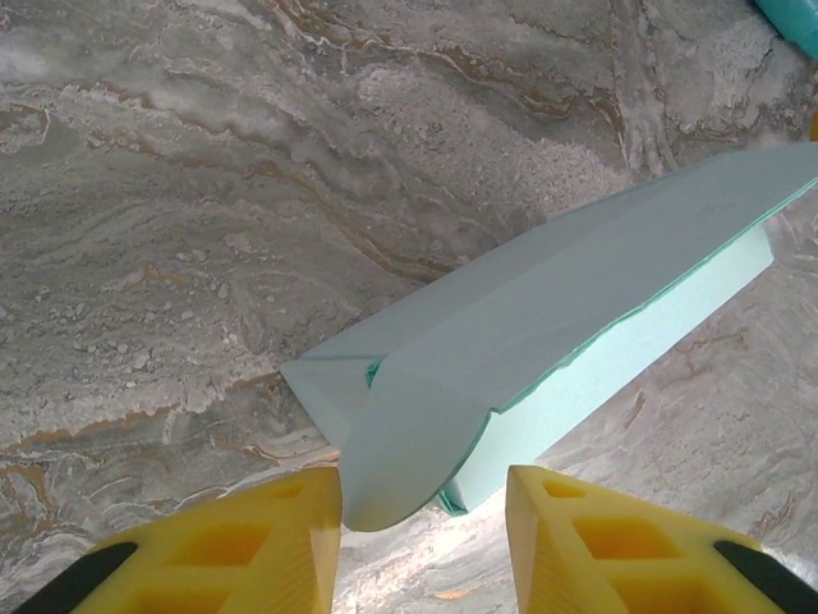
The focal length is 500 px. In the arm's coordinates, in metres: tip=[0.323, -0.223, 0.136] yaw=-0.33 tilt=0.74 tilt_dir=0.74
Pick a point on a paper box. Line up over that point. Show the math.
Paper box: at (450, 389)
Spot straight below the gripper: (422, 496)
Error right in the picture ≈ 0.002 m
Error up in the picture ≈ 0.020 m
Picture right, in the arm's axes = (cos(yaw), sin(yaw)) = (cos(-0.33), sin(-0.33)) = (0.946, -0.324)
Picture up, in the arm's axes = (-sin(yaw), cos(yaw)) = (0.324, 0.946)
Move = error right * picture right + error up * picture up = 0.002 * (0.946, -0.324) + 0.020 * (0.324, 0.946) = (0.008, 0.018) m
Target = tip + move = (0.323, -0.223) + (0.008, 0.018) = (0.331, -0.205) m
Distance to move = sqrt(0.008^2 + 0.018^2) = 0.01970 m
Lined up before the move (within 0.02 m)? 0.01970 < 0.02, so yes
